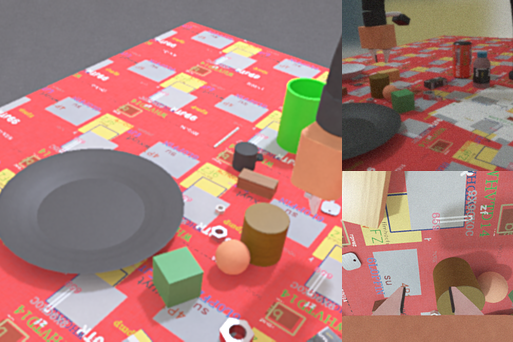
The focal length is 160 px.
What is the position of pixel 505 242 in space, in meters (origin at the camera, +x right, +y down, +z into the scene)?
(0.105, -0.019, 0.222)

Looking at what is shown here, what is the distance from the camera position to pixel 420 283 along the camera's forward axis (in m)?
0.25

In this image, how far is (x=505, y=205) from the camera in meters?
0.20

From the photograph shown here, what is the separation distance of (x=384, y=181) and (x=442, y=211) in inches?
3.03

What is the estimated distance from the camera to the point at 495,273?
8.95 inches

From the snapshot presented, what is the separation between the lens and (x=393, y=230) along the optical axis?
8.03 inches

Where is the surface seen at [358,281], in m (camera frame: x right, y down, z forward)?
(-0.103, 0.038, 0.244)

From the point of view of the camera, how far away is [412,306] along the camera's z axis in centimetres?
27.7

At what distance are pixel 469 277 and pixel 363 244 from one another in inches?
5.52

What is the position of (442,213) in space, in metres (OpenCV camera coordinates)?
(0.018, -0.052, 0.196)

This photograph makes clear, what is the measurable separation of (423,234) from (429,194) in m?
0.05

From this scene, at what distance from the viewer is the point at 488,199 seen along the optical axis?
19.0cm

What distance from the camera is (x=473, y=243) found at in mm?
220

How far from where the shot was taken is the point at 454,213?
19.7 cm

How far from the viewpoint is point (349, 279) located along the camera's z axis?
0.24 meters

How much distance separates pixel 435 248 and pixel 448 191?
2.92 inches
